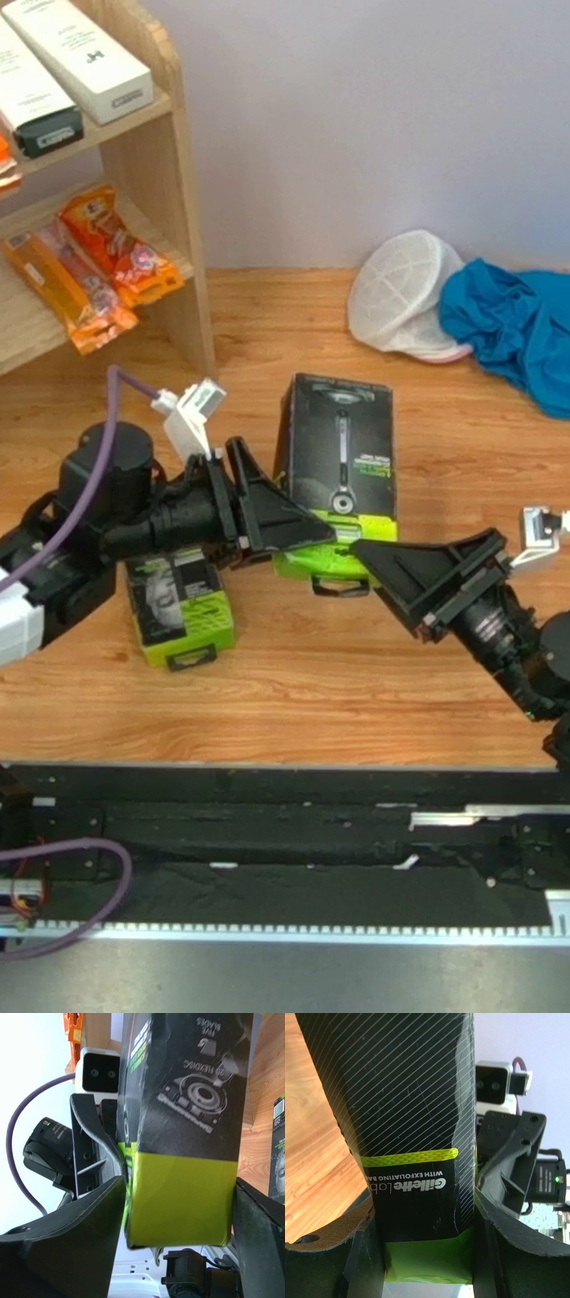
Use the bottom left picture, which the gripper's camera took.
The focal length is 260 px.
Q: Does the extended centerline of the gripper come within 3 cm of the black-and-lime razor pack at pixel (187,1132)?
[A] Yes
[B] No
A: B
